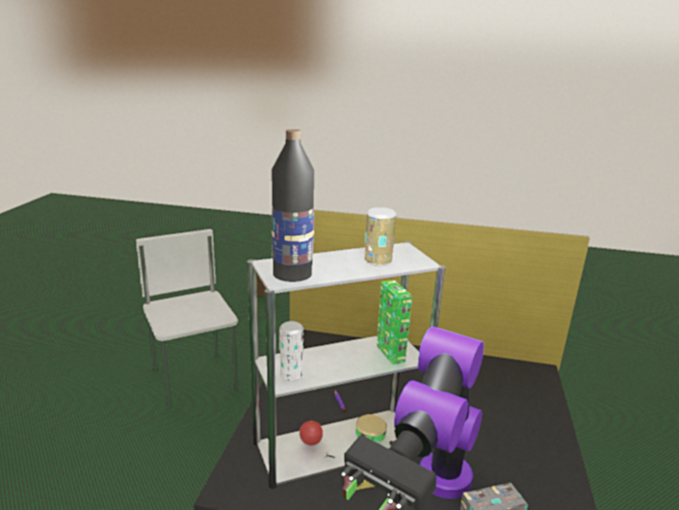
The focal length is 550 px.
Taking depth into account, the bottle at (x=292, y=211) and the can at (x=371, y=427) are 0.69 m apart.
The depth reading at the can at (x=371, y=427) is 1.48 m.
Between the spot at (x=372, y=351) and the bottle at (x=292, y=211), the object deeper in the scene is the spot at (x=372, y=351).
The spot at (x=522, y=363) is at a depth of 1.88 m.
